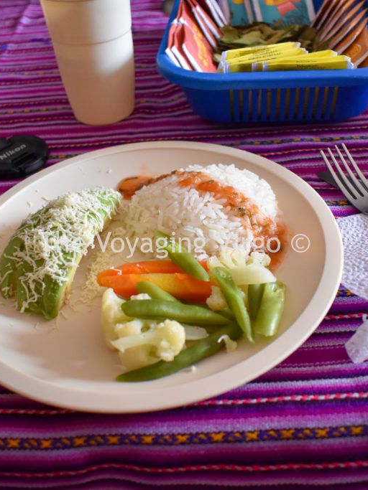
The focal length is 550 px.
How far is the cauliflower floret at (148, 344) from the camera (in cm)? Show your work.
Endpoints: (111, 345), (185, 331)
True span ≈ 3.7 cm
Span in the image = √((185 − 111)² + (345 − 331)²) = 75 px
Distance from the camera = focal length × true span ÷ span in the image = 550 × 3.7 ÷ 75 = 27.1 cm
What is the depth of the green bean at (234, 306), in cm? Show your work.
Endpoints: (213, 267), (253, 341)
True span ≈ 4.3 cm
Span in the image = √((253 − 213)² + (341 − 267)²) = 84 px
Distance from the camera = focal length × true span ÷ span in the image = 550 × 4.3 ÷ 84 = 28.2 cm
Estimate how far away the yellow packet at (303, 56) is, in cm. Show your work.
Endpoints: (279, 60), (336, 52)
True span ≈ 4.4 cm
Span in the image = √((336 − 279)² + (60 − 52)²) = 58 px
Distance from the camera = focal length × true span ÷ span in the image = 550 × 4.4 ÷ 58 = 41.7 cm
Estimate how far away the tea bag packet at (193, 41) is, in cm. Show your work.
Endpoints: (178, 8), (215, 72)
True span ≈ 6.3 cm
Span in the image = √((215 − 178)² + (72 − 8)²) = 74 px
Distance from the camera = focal length × true span ÷ span in the image = 550 × 6.3 ÷ 74 = 46.8 cm
